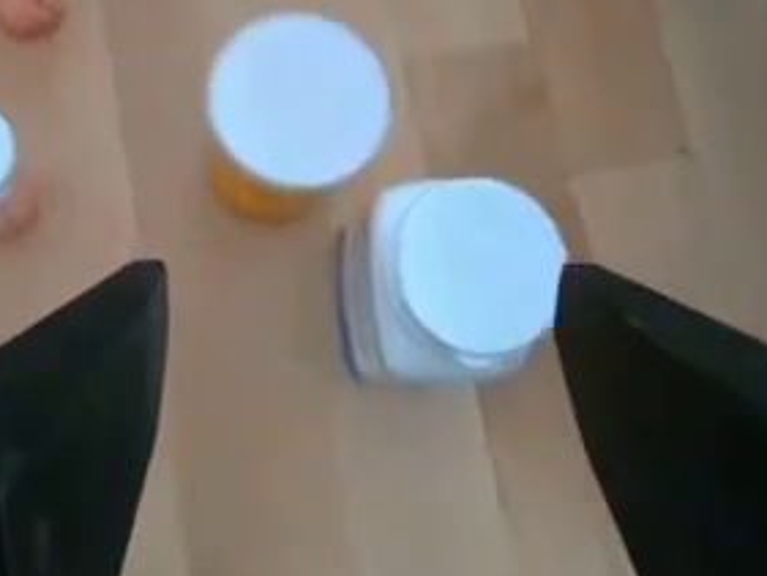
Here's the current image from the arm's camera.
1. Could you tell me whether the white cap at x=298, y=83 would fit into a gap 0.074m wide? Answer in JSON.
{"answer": true}
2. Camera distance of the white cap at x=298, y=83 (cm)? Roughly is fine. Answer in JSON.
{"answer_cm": 22}
